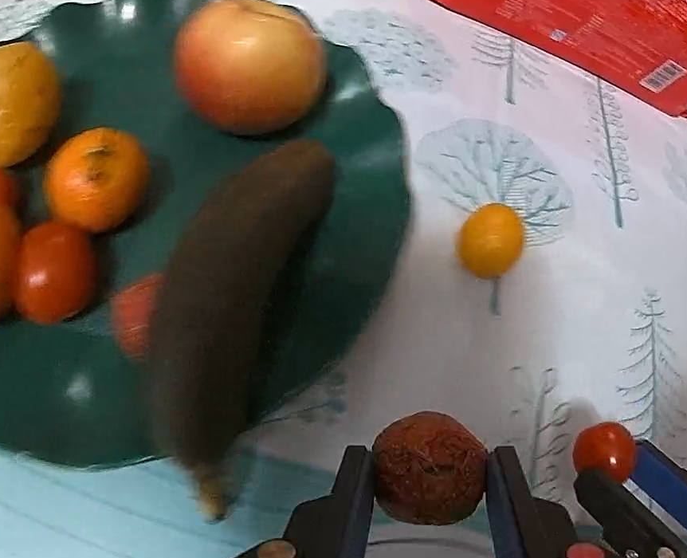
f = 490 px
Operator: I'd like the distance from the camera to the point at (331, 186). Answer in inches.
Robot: 8.2
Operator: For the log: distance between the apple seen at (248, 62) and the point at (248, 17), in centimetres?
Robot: 2.1
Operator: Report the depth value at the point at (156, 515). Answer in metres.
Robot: 0.153
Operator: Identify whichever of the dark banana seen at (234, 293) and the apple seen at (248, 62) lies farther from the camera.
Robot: apple
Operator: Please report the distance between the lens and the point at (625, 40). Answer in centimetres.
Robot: 30.2
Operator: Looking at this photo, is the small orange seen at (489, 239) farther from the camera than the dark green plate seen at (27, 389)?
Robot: Yes
